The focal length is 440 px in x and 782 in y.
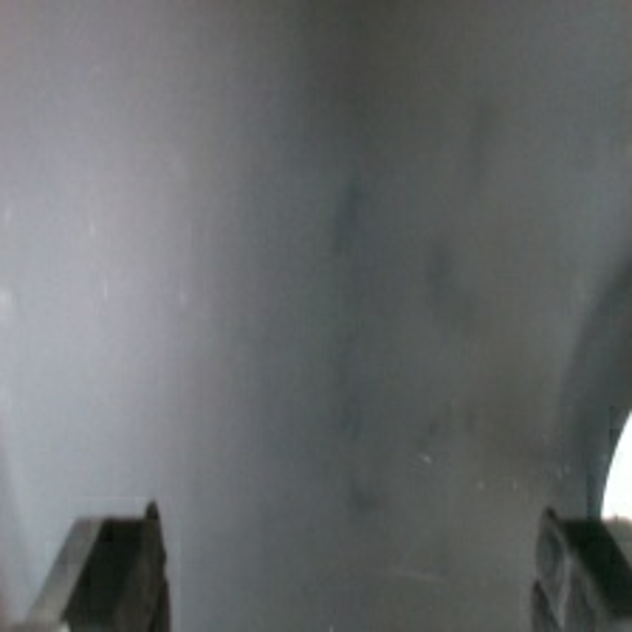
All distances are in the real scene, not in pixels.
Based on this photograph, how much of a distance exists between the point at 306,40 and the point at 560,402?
0.109 metres

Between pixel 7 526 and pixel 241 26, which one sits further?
pixel 7 526

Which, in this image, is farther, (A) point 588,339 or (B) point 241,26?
(A) point 588,339

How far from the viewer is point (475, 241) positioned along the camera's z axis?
5.47 inches

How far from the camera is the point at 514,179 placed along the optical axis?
0.134 m

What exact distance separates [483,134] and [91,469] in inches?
5.86

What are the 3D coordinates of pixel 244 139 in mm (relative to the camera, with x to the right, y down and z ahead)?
(-23, -29, 132)

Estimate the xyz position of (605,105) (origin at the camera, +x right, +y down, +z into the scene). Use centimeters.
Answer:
(8.2, -3.3, 12.8)

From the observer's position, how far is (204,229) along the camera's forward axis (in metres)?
0.139

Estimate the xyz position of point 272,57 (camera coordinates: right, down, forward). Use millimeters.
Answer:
(-14, -40, 126)

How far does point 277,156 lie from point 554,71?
8.0 cm

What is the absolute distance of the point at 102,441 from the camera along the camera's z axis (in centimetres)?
16.0

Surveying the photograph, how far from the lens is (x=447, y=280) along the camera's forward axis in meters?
0.142

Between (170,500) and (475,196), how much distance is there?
123 millimetres

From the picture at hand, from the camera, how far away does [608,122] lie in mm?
129

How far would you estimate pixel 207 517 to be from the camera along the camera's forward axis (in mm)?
168

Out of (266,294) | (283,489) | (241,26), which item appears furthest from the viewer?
(283,489)

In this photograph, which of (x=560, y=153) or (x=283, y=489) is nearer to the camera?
(x=560, y=153)

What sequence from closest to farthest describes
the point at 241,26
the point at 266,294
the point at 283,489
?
the point at 241,26 < the point at 266,294 < the point at 283,489

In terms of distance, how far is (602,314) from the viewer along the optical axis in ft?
0.475

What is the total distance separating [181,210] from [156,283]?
0.057ft

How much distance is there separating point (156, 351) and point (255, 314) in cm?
3.5

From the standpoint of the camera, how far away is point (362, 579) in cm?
17.5
